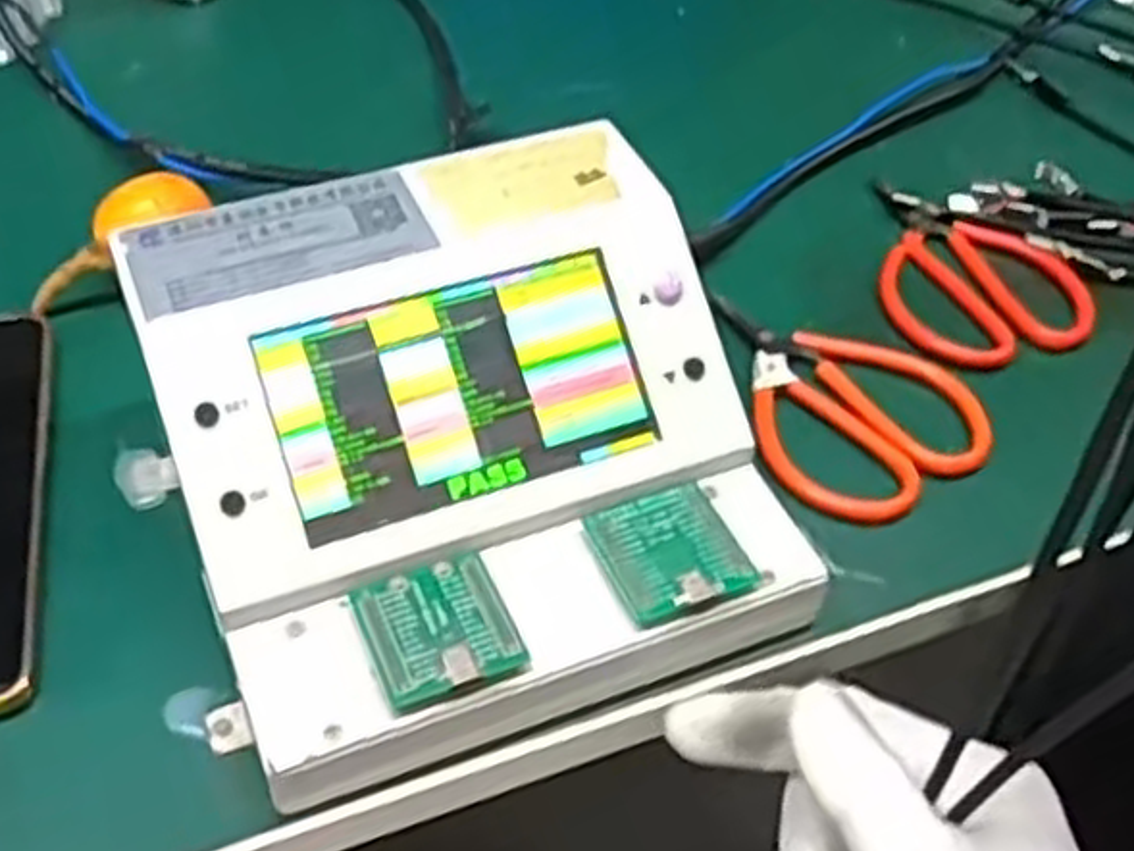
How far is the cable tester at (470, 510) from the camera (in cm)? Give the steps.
Opposite edges: (371, 172), (551, 722)
Actual size ≈ 17.5 cm
Apparent size = √((551 - 371)² + (722 - 172)²) = 579 px
Focal length ≈ 1260 px
Depth = focal length · actual size / apparent size = 1260 · 17.5 / 579 = 38.1 cm
